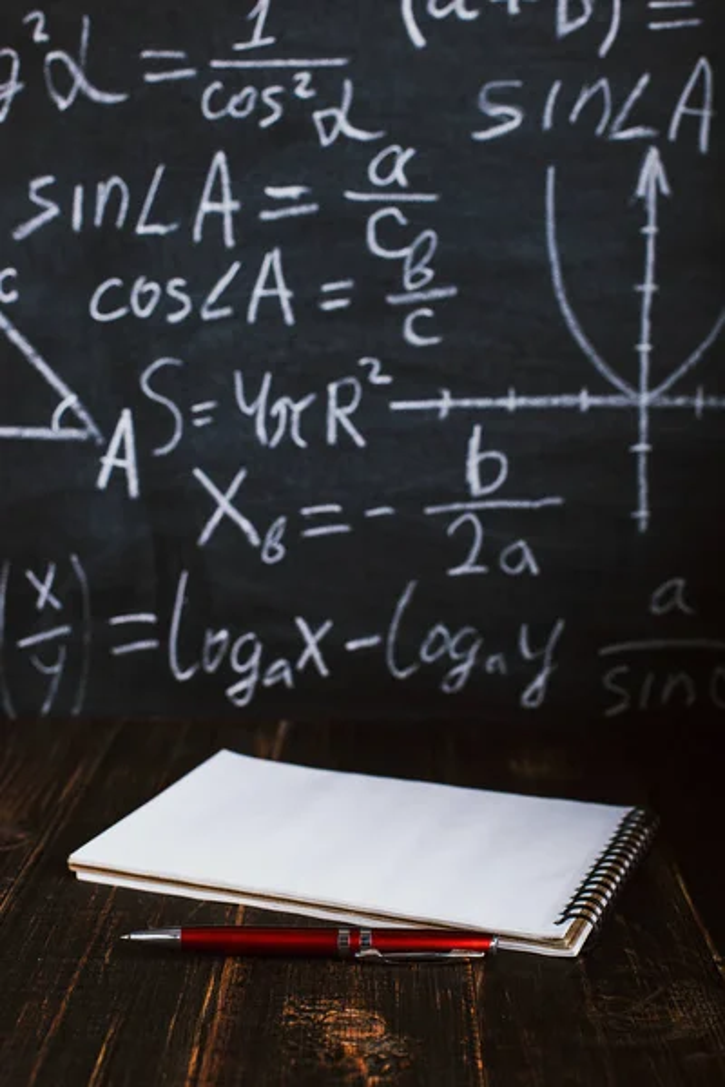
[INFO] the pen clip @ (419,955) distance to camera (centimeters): 74.6
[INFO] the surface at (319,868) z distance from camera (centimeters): 80.1
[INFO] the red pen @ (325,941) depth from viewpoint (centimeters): 74.9
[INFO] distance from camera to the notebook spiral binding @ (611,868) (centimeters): 79.7
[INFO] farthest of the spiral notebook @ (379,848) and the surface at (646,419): surface at (646,419)
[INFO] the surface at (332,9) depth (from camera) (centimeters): 98.2
